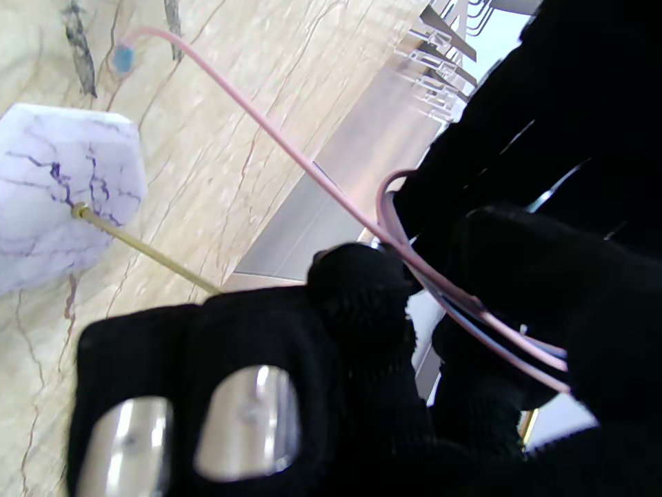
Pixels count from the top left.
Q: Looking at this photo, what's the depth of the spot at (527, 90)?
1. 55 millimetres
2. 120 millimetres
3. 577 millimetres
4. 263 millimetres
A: 2. 120 millimetres
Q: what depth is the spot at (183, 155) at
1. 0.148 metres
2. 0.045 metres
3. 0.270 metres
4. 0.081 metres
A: 3. 0.270 metres
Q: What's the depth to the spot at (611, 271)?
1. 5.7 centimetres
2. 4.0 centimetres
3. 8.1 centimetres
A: 1. 5.7 centimetres
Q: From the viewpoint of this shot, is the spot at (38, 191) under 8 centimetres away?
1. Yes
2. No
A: 2. No
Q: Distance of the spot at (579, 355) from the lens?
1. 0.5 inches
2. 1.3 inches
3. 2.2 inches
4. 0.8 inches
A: 3. 2.2 inches
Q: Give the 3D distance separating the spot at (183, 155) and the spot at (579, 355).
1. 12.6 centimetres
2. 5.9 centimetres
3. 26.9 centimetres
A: 3. 26.9 centimetres
